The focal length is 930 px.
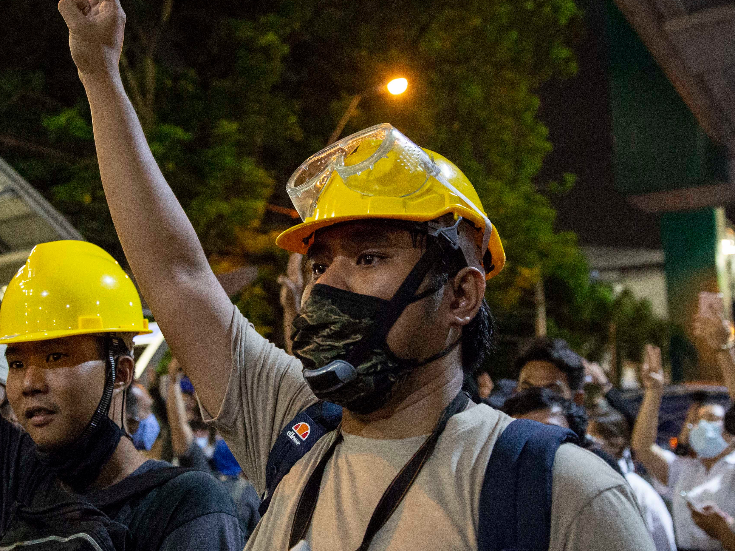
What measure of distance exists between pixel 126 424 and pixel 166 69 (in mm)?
17990

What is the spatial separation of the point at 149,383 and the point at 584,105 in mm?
45631

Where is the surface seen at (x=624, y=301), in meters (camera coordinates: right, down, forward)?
(13.57, 1.36, 50.68)

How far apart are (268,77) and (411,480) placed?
60.2 ft

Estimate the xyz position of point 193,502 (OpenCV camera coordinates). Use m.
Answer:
(-0.46, 0.60, 2.41)

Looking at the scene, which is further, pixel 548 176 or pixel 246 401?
pixel 548 176

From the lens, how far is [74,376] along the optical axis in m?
2.64

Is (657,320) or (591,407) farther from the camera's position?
(657,320)

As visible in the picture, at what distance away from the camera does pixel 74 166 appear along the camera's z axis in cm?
1885

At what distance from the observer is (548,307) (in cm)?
3805

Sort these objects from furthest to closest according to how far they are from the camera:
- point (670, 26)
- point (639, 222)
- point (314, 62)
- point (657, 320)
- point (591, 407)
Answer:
point (639, 222)
point (657, 320)
point (314, 62)
point (670, 26)
point (591, 407)

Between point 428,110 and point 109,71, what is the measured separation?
19.6 meters

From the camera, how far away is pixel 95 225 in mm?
18898

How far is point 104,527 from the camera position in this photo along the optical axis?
231 centimetres

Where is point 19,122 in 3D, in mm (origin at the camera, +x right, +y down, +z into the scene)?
(-7598, -3357, 19773)

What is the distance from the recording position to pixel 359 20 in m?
21.6

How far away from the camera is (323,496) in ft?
6.19

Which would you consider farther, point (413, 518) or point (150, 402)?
point (150, 402)

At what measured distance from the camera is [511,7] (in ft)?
80.5

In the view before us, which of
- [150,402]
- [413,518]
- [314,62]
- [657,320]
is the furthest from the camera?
[657,320]

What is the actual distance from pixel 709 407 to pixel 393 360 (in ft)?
28.3

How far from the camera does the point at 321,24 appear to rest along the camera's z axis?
20657mm

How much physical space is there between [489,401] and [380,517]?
11.4 feet
